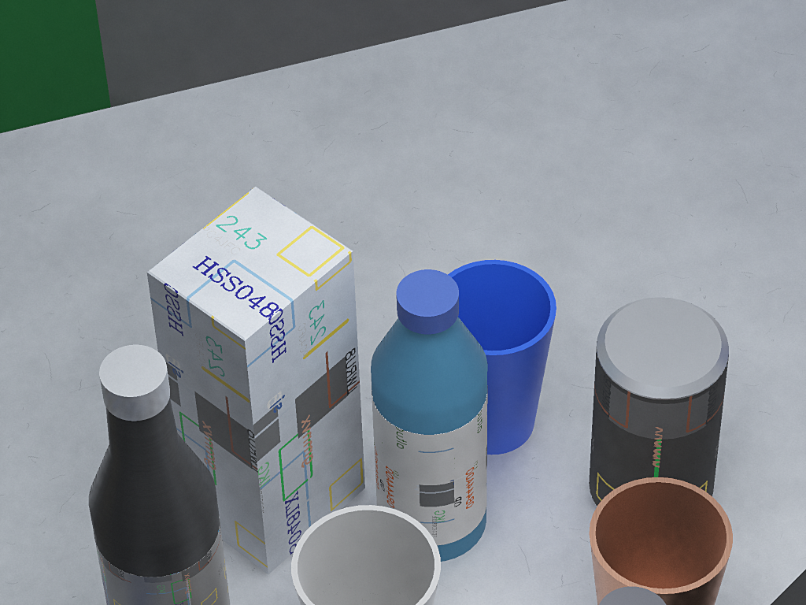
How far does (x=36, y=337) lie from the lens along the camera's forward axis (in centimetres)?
149.2

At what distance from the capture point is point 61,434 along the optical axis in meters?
1.446

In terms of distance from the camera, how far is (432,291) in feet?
4.159

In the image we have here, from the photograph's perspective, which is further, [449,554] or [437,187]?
[437,187]

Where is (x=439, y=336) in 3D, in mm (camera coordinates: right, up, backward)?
(18, -16, -1274)

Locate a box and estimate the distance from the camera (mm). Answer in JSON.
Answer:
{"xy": [264, 370], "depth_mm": 1268}

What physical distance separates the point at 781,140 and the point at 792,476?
0.824 ft

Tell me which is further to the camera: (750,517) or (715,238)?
(715,238)

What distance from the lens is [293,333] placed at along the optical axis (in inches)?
50.01

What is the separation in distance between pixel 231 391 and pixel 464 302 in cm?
17.5

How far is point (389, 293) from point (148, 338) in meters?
0.139

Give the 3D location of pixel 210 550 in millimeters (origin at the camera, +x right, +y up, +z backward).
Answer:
(-91, -117, -1253)

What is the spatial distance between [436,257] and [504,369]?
0.574 feet

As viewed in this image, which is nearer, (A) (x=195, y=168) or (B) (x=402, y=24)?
(A) (x=195, y=168)

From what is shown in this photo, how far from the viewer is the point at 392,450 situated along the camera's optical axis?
52.16 inches

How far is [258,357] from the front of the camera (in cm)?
125.6

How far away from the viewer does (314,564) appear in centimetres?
131.1

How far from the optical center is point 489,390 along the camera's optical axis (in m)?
1.379
